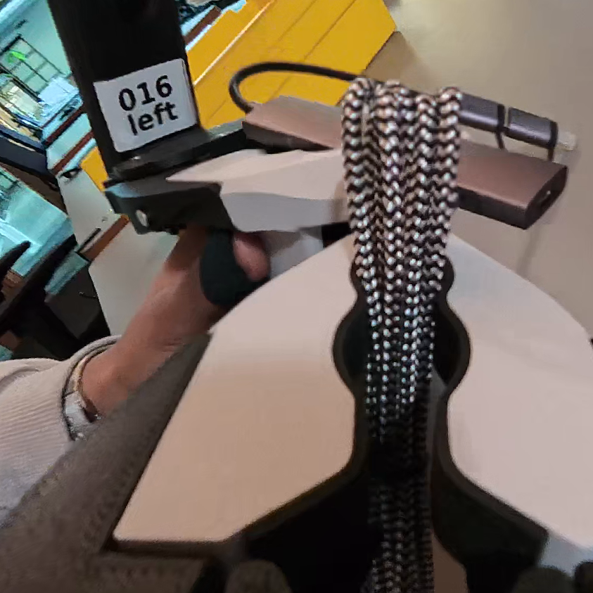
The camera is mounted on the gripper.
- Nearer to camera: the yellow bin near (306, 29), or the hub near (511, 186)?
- the hub
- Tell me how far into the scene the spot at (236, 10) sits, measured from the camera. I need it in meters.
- about 0.671 meters
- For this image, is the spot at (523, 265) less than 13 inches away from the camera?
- yes
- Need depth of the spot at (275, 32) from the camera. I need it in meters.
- about 0.471 meters
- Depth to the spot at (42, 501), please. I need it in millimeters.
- about 76 millimeters
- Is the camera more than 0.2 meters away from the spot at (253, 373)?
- no
